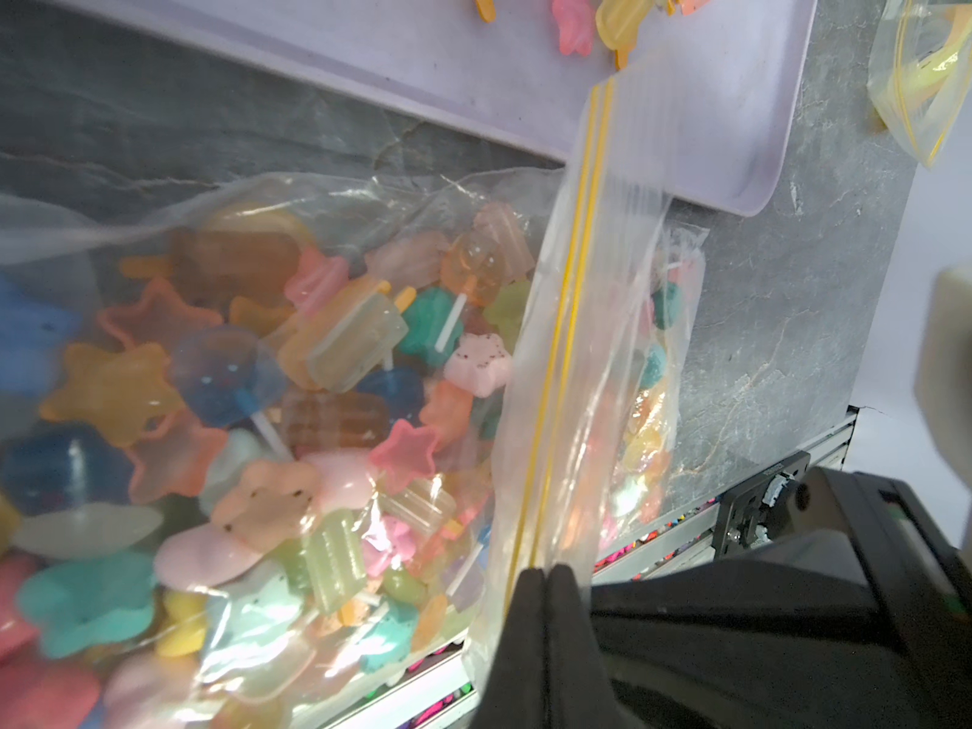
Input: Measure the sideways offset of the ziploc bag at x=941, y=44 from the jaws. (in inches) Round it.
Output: 12 in right
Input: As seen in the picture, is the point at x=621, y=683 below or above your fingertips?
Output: below
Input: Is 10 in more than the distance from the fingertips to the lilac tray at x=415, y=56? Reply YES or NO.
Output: YES
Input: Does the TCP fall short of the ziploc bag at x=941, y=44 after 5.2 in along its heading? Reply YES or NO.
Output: YES
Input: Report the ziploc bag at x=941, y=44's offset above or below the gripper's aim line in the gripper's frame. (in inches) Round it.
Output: 6 in up
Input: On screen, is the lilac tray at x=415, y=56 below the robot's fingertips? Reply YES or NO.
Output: NO
